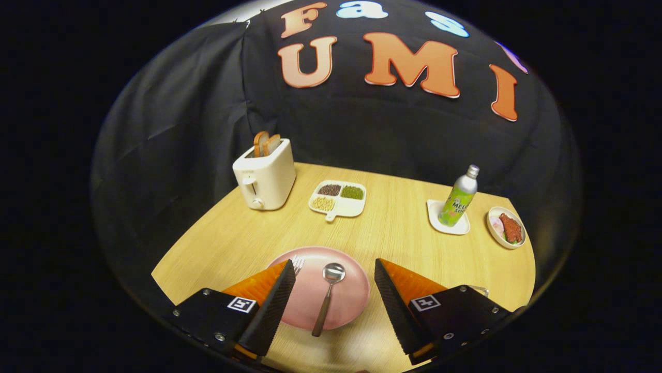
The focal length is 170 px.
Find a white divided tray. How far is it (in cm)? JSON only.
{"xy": [347, 208], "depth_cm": 46.5}
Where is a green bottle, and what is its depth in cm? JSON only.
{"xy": [459, 196], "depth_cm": 34.2}
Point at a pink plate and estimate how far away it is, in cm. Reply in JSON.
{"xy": [351, 298], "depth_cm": 25.0}
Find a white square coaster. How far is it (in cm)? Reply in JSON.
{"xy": [437, 212], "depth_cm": 45.4}
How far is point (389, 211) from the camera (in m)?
0.475
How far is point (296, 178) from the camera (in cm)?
65.3
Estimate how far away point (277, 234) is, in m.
0.396
